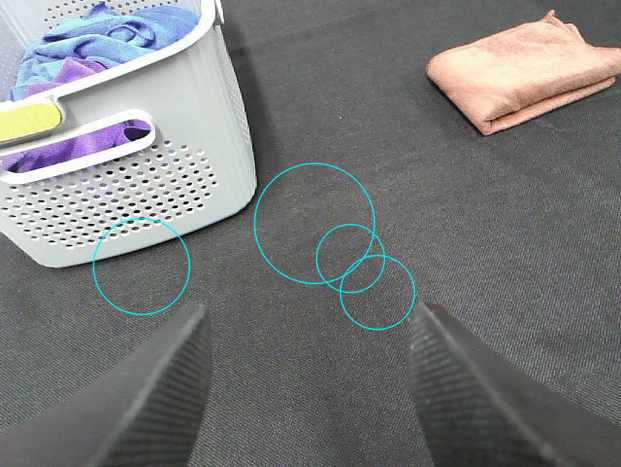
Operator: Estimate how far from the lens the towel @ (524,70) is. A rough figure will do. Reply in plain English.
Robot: In this image, the depth of the towel @ (524,70) is roughly 0.52 m.
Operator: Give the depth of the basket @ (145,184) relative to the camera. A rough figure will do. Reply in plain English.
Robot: In this image, the depth of the basket @ (145,184) is roughly 0.40 m.
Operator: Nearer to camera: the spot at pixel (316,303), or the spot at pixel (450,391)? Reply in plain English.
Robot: When the spot at pixel (316,303) and the spot at pixel (450,391) are compared by distance to the camera, the closer is the spot at pixel (450,391).
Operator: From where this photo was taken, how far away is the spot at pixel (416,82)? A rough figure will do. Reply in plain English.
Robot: The spot at pixel (416,82) lies at roughly 0.57 m from the camera.
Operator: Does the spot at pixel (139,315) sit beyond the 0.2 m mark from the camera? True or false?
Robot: True
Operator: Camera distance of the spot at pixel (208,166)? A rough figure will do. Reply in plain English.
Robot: The depth of the spot at pixel (208,166) is 0.42 m.
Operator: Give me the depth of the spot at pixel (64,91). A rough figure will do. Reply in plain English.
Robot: The spot at pixel (64,91) lies at roughly 0.32 m from the camera.
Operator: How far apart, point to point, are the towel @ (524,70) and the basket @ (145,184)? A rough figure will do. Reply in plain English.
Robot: As the crow flies, the towel @ (524,70) to the basket @ (145,184) is 0.41 m.
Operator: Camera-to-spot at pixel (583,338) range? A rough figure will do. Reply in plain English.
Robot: The distance between the lens and the spot at pixel (583,338) is 0.35 m.
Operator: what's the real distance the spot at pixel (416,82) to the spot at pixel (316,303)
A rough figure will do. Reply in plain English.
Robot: In the real scene, the spot at pixel (416,82) and the spot at pixel (316,303) are separated by 0.31 m, point to point.
